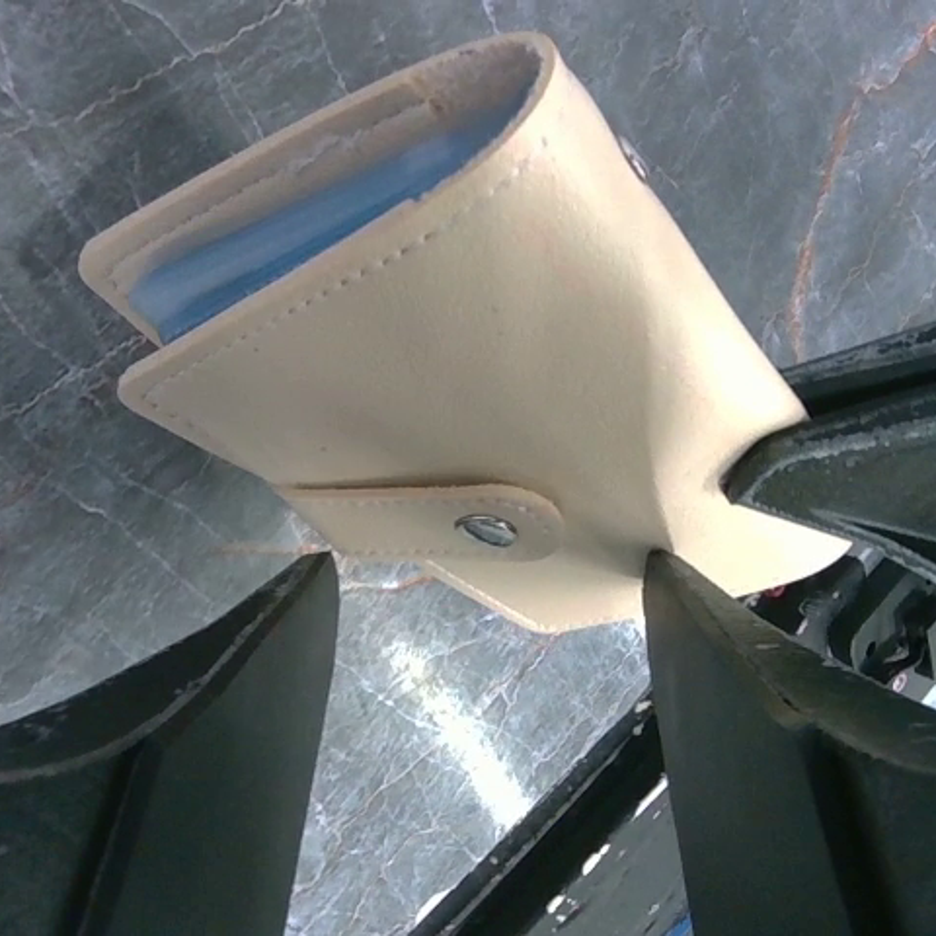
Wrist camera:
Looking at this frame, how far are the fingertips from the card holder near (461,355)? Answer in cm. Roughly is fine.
6 centimetres.
